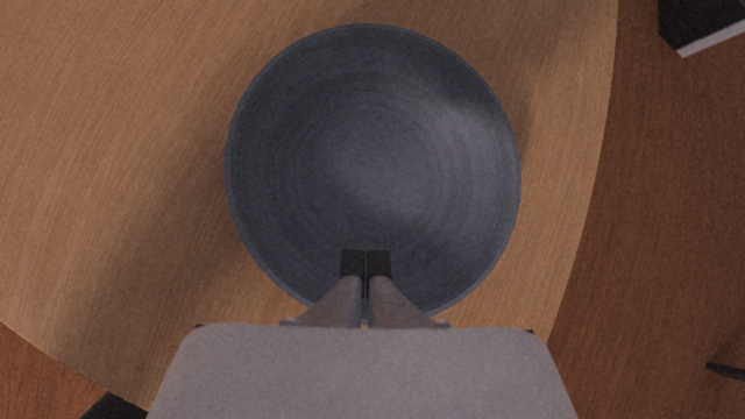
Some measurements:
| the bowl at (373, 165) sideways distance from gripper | Right: 3 millimeters. |
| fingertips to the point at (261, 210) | 78 millimeters. |
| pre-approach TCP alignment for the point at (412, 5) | Right: 32 millimeters and up: 95 millimeters. |
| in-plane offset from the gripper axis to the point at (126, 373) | Left: 141 millimeters and down: 89 millimeters. |
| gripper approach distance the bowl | 100 millimeters. |
